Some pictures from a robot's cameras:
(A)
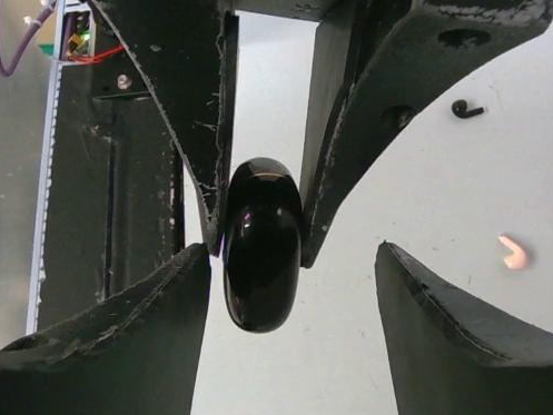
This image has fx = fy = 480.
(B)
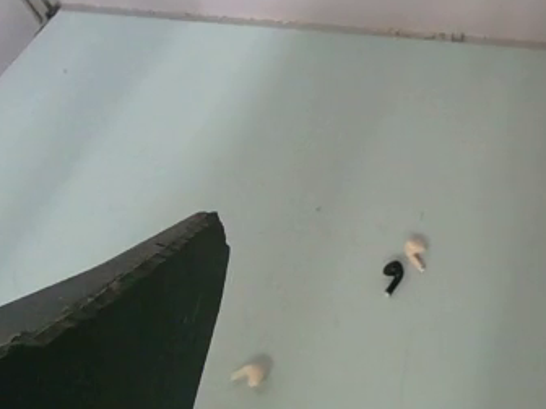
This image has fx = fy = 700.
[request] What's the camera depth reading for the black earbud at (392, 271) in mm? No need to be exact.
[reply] 622
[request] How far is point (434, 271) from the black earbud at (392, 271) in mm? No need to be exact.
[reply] 38
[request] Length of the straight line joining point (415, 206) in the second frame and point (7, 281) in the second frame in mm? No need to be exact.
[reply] 415
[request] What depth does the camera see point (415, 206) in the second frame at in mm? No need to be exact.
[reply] 658
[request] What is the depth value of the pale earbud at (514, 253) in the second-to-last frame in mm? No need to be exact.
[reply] 397
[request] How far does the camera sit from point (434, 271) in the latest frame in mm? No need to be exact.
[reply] 611
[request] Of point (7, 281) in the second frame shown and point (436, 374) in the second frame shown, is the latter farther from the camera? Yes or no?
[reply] No.
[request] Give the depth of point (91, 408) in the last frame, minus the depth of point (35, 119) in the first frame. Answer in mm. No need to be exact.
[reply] -383
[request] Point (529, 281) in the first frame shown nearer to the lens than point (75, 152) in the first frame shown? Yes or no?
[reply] Yes.
